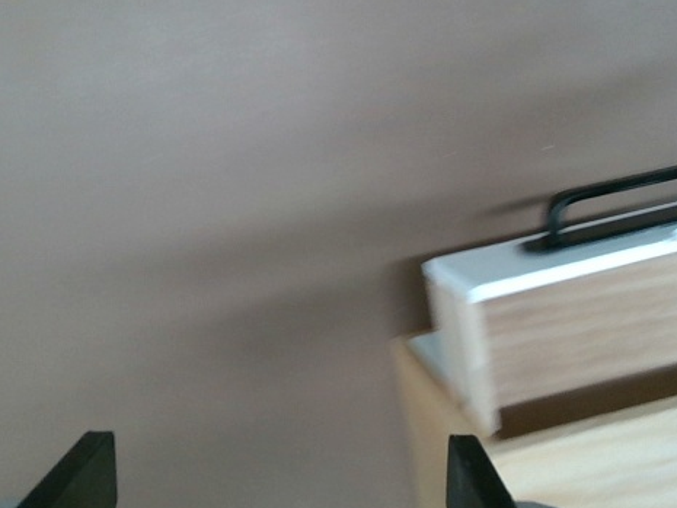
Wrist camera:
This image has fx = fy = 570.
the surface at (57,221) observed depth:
18 inches.
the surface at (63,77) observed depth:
17 inches.
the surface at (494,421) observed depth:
15 inches.
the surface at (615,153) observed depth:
21 inches.
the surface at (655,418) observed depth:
14 inches.
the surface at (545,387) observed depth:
15 inches.
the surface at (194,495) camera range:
21 inches.
